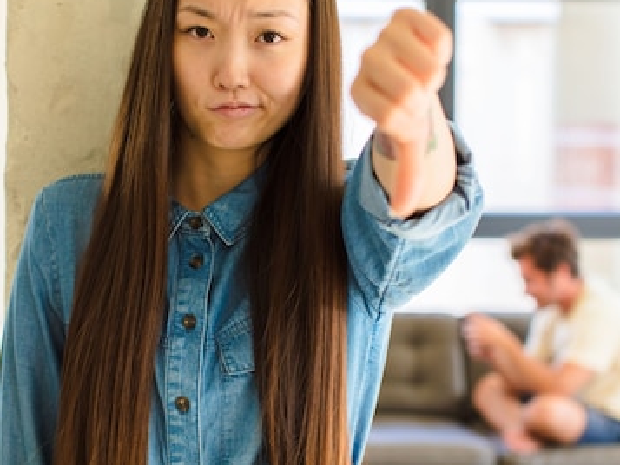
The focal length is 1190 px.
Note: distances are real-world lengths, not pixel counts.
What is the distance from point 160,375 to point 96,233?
15cm

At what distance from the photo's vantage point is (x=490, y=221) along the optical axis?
5.18m

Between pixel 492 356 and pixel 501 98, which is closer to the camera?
pixel 492 356

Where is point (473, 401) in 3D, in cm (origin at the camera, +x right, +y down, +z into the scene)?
(62, 64, 453)

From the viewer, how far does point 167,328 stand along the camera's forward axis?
112 cm

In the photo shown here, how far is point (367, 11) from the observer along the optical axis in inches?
203

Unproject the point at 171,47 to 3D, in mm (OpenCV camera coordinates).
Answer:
(-126, -168, 1074)

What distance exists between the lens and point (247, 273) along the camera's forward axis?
3.69 ft

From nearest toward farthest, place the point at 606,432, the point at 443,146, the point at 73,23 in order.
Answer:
the point at 443,146 → the point at 73,23 → the point at 606,432

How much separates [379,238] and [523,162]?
4348mm

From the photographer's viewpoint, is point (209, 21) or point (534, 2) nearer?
point (209, 21)

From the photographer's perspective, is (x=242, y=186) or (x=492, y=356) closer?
(x=242, y=186)

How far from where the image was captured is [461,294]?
533 cm

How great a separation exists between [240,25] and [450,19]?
4162 mm

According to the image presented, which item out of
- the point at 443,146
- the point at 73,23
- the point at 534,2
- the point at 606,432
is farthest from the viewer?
the point at 534,2

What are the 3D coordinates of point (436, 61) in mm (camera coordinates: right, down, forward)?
(88, -119, 822)

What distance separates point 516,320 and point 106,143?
3470 millimetres

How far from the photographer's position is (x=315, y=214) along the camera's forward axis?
3.57 feet

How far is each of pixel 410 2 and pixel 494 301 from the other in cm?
138

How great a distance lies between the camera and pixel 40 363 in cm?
115

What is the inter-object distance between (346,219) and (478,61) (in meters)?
4.26

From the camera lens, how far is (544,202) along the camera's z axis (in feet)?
17.2

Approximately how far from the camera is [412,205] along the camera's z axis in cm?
92
